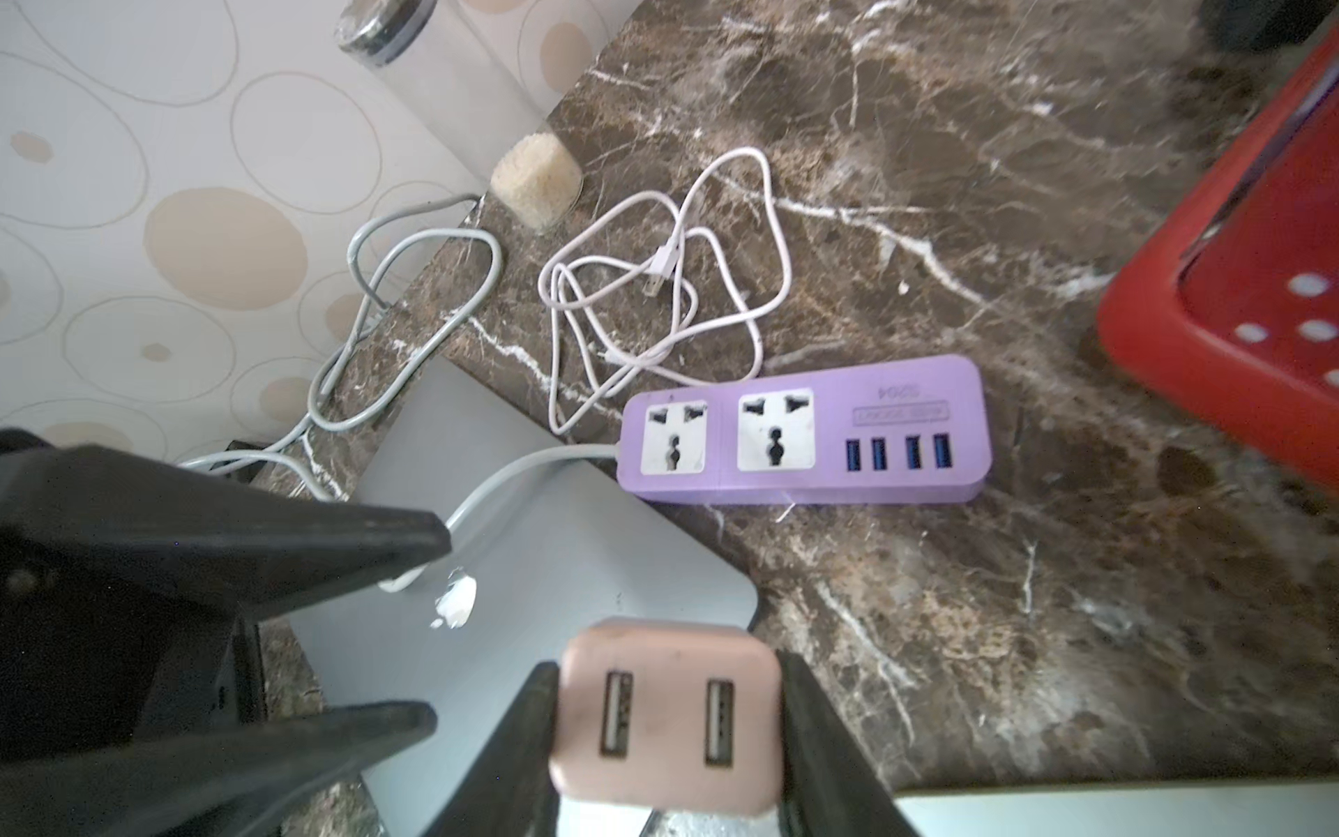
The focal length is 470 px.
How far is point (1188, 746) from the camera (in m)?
0.147
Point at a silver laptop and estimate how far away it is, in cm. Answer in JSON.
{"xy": [569, 553], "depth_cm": 25.4}
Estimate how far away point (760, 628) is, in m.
0.213
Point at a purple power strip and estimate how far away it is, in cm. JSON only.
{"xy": [858, 434], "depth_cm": 19.1}
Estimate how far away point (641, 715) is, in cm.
8.1
